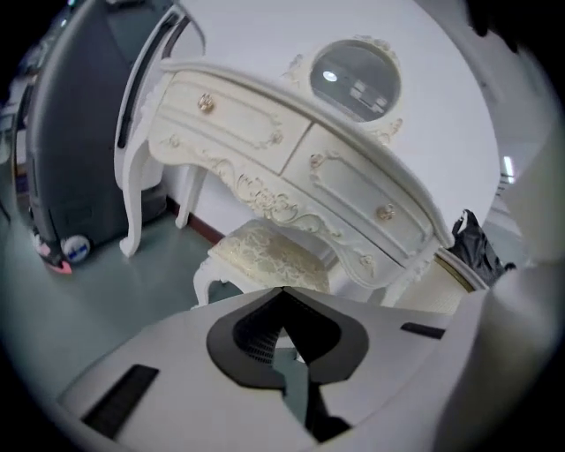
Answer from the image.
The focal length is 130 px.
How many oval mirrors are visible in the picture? There is one oval mirror.
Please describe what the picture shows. The picture is a tilted wide-angle view of an ornate white dressing table with a mirror and a matching upholstered stool, with a large dark grey object on wheels to the left and a gripper in the foreground.
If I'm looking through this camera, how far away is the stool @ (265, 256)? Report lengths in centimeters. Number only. 34.0
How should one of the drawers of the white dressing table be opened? Grasp its knobs and pull the drawer gently straight outward.
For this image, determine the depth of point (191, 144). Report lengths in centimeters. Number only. 22.6
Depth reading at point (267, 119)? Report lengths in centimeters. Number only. 20.8
